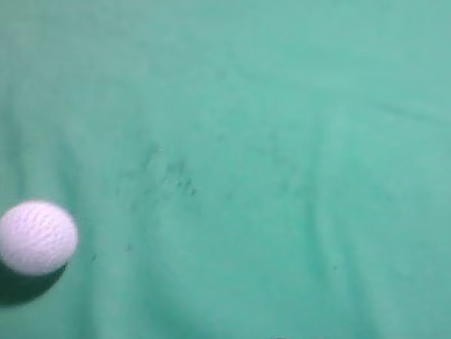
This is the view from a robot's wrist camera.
Using clock directions with 12 straight ahead, is the ball nearer 9 o'clock or 3 o'clock for someone behind the camera facing the same way?
Answer: 9 o'clock
From the camera's view, which way, right or left, would the gripper need to slide to meet the ball?
Answer: left
